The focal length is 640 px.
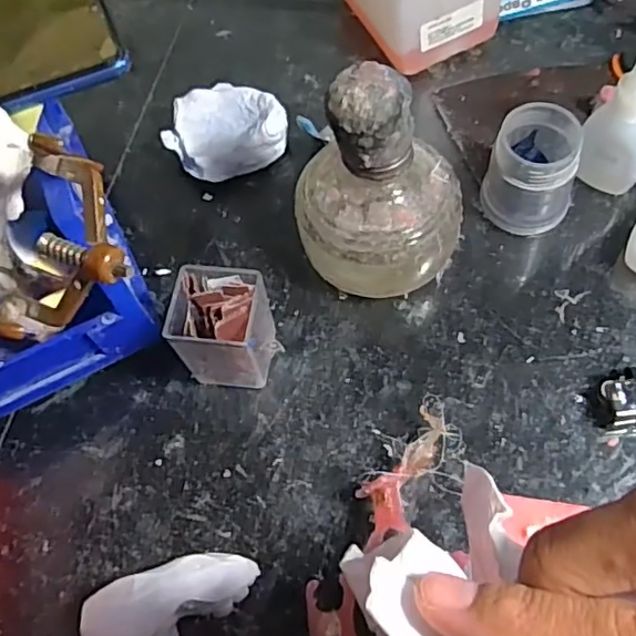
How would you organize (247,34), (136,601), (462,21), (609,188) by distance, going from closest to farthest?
(136,601), (609,188), (462,21), (247,34)

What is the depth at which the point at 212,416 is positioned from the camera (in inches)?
11.50

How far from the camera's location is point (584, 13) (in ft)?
1.27

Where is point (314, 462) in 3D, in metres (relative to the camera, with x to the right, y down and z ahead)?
(-0.001, 0.062, 0.276)

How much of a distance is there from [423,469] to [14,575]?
0.17 m

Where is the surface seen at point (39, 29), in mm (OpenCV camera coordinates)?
(-132, -138, 319)

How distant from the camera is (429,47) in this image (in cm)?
36.0

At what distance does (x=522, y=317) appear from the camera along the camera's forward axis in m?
0.30

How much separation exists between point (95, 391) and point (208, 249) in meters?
0.09

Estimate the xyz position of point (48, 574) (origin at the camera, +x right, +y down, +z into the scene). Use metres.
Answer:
(-0.107, 0.103, 0.269)

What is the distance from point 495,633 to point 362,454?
0.528 feet

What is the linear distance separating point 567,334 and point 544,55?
18.6 cm

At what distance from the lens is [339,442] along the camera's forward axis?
0.28 m

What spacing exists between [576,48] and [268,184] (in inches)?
8.11

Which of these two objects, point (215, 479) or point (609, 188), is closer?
point (215, 479)

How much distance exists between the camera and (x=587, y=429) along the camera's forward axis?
26.7 centimetres

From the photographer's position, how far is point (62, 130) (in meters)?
0.37

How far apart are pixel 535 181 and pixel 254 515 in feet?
0.63

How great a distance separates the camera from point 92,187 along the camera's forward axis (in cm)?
20.3

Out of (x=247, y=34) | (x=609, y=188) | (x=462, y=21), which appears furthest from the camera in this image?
(x=247, y=34)

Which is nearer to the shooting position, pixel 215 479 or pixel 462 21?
pixel 215 479

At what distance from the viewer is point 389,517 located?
24.6cm
